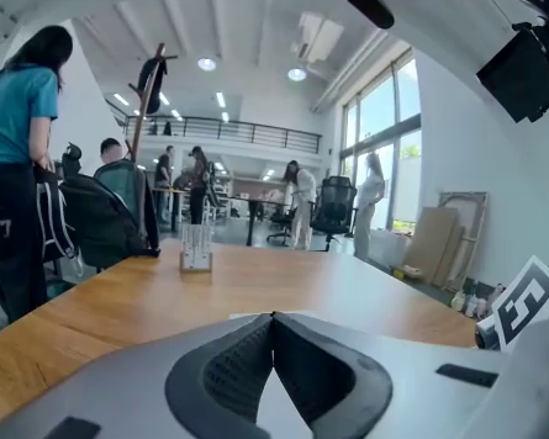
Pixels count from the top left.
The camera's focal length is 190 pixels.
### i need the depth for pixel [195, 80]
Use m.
4.144 m

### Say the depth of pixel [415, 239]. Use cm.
229.5 cm

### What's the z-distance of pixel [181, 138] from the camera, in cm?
458.1 cm

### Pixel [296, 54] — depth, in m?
3.667 m

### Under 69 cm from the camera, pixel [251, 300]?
yes

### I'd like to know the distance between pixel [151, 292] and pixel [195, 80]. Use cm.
575.9 cm

